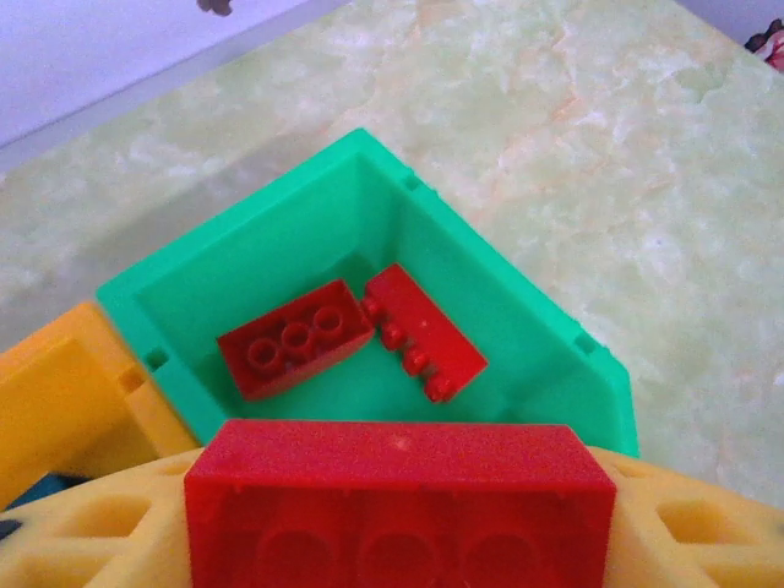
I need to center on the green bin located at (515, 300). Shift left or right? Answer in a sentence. The lateral correction needed for the green bin located at (515, 300) is to the right.
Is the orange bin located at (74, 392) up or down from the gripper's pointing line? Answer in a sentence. To aim directly at the orange bin located at (74, 392), the end effector must shift, in its own frame, down.
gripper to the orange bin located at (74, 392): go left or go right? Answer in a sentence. To reach the orange bin located at (74, 392), the hand has to go left.
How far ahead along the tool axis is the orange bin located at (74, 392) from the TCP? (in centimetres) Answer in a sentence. Moving straight along its axis, the tool tip reaches the level of the orange bin located at (74, 392) after 6 cm.
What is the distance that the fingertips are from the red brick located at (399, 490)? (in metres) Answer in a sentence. The straight-line distance between the gripper tips and the red brick located at (399, 490) is 0.03 m.
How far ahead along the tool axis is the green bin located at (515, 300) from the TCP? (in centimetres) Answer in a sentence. The fingertips would draw level with the green bin located at (515, 300) after a forward move of 8 cm.
